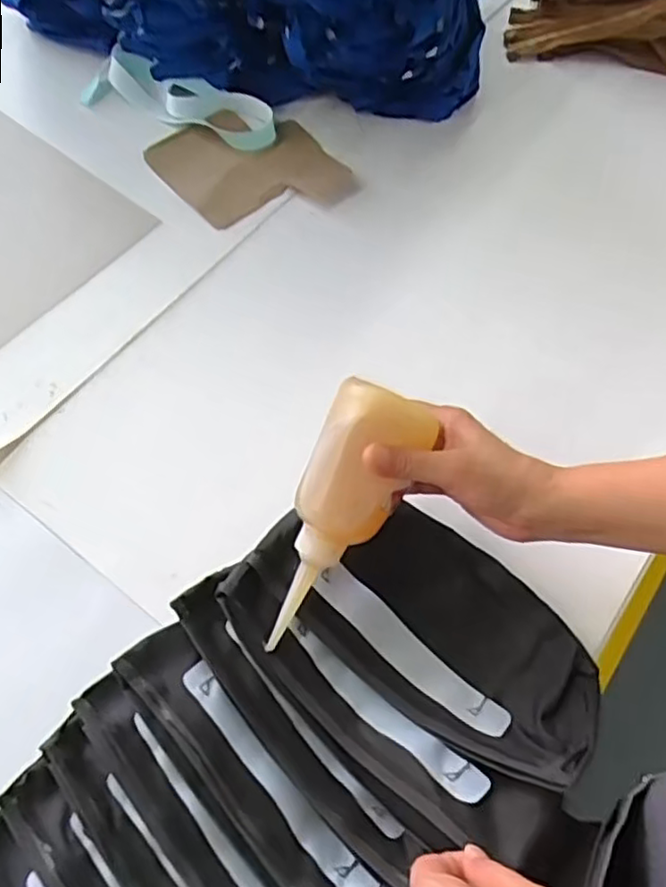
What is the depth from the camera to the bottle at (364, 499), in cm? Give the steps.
Opposite edges: (380, 386), (269, 652)
Physical size across the view ≈ 18.4 cm
Apparent size = sqrt((380 - 269)^2 + (652 - 386)^2) = 288 px
Focal length ≈ 660 px
Distance from the camera = focal length * physical size / apparent size = 660 * 18.4 / 288 = 42.2 cm
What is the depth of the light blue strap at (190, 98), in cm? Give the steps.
Opposite edges: (90, 81), (276, 134)
Physical size across the view ≈ 20.4 cm
Apparent size = sqrt((276 - 90)^2 + (134 - 81)^2) = 193 px
Distance from the camera = focal length * physical size / apparent size = 660 * 20.4 / 193 = 69.8 cm
